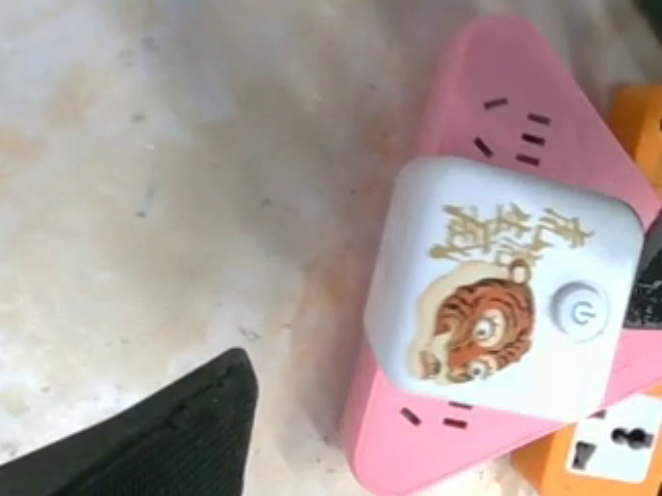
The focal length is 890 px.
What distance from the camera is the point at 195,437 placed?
0.125 meters

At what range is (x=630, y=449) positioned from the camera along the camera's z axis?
0.319 meters

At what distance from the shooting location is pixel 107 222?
0.251 meters

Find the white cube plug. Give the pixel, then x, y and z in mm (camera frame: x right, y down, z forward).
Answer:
[507, 285], at (43, 9, 213)

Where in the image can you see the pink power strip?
(490, 128)

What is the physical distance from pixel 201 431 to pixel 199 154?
5.56 inches

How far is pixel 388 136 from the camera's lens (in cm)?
28.4

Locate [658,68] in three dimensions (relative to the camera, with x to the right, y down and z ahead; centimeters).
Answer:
(12.8, -7.1, 33.2)

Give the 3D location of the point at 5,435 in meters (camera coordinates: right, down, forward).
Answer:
(-0.082, 0.049, 0.251)

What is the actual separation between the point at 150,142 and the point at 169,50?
0.025m

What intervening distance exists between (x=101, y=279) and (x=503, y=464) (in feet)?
0.557

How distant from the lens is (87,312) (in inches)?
9.96

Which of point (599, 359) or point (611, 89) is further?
point (611, 89)

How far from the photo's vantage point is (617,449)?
12.53 inches

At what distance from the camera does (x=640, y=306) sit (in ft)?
0.755

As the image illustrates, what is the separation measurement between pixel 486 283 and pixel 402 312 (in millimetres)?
21

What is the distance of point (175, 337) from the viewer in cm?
26.6

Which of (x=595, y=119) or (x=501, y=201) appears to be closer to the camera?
(x=501, y=201)
